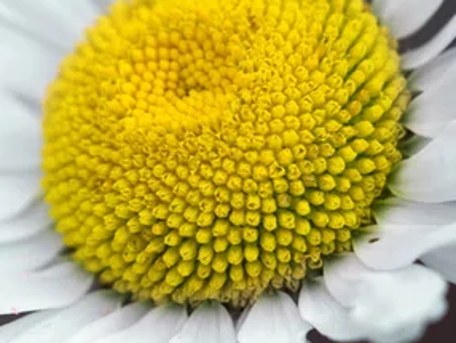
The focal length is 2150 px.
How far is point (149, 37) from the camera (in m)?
0.118
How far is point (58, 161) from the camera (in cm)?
12.0
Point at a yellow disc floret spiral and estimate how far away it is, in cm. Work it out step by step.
Pixel: (222, 131)
Endpoints: (69, 246), (375, 19)
Size in pixels = sqrt((375 - 69)^2 + (246 - 19)^2) = 381 px
Actual size: about 2.0 cm
Depth = focal length * actual size / size in pixels = 2150 * 2.0 / 381 = 11.3 cm
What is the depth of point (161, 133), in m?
0.114
